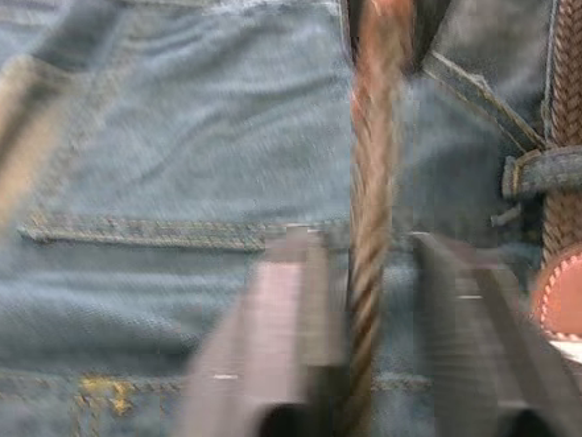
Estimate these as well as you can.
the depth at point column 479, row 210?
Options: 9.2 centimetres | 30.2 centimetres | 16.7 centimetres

16.7 centimetres

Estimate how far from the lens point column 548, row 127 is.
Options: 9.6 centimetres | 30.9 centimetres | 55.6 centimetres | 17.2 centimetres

17.2 centimetres

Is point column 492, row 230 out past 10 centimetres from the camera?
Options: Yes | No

Yes

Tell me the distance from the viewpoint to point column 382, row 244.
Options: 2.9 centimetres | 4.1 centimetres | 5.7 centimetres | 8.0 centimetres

8.0 centimetres

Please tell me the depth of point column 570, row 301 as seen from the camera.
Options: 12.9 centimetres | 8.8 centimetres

12.9 centimetres

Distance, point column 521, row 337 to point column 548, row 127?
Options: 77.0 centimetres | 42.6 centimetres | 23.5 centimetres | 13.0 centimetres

13.0 centimetres

